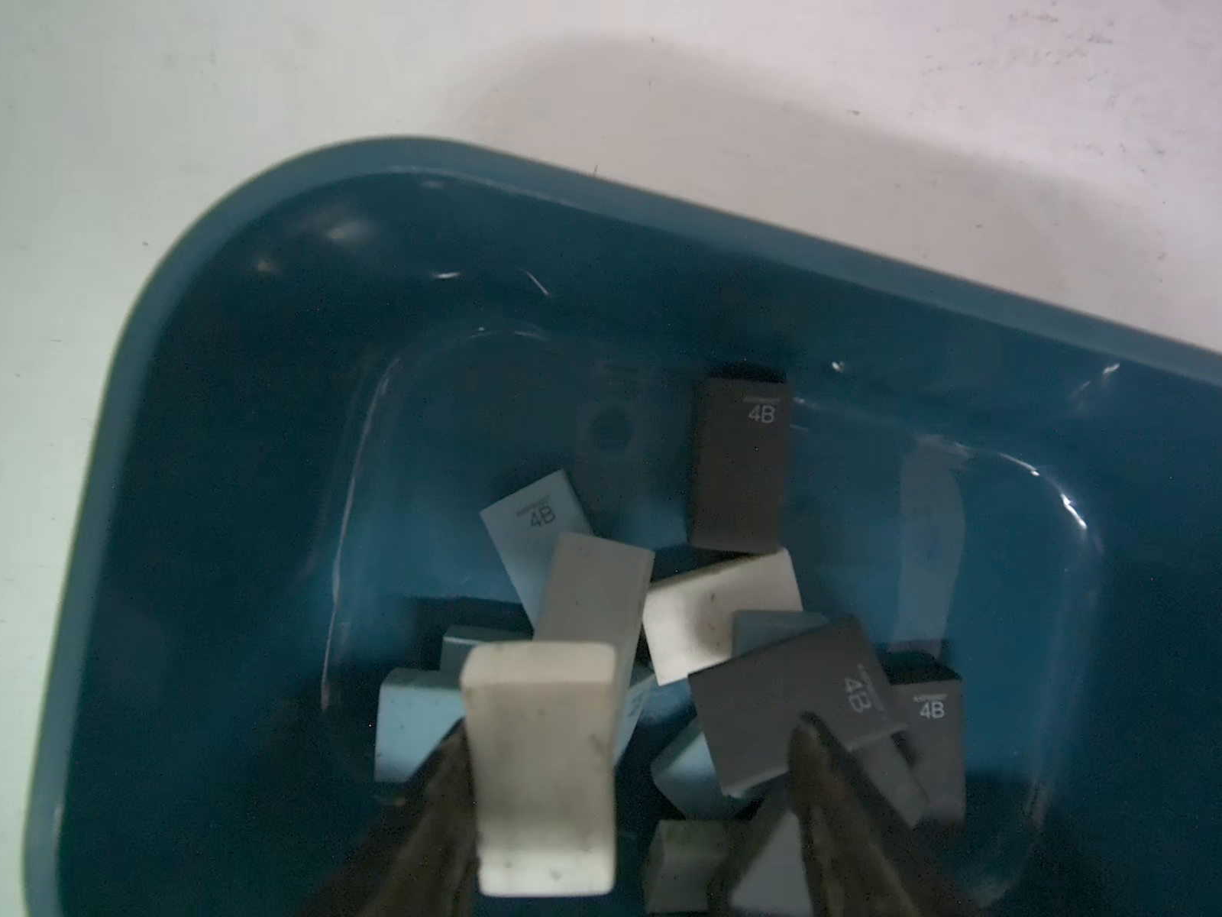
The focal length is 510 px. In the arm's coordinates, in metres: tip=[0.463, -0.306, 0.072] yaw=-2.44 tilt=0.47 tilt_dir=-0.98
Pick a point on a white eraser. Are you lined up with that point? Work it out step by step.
White eraser: at (542, 763)
Going straight down, the gripper lands at: (632, 642)
Gap right in the picture ≈ -0.016 m
Gap up in the picture ≈ 0.007 m (measured parallel to the ground, though from here the point appears below the landing spot)
Picture right, in the arm's axes = (cos(yaw), sin(yaw)) = (cos(-2.44), sin(-2.44)) = (-0.764, -0.645)
Picture up, in the arm's axes = (-sin(yaw), cos(yaw)) = (0.645, -0.764)
Move = gap right × picture right + gap up × picture up = -0.016 × (-0.764, -0.645) + 0.007 × (0.645, -0.764) = (0.017, 0.005) m
New position = tip + move = (0.463, -0.306) + (0.017, 0.005) = (0.480, -0.301) m
Length of the move = √(0.017² + 0.005²) = 0.018 m
Lined up (within 0.02 m)? 0.018 < 0.02, so yes
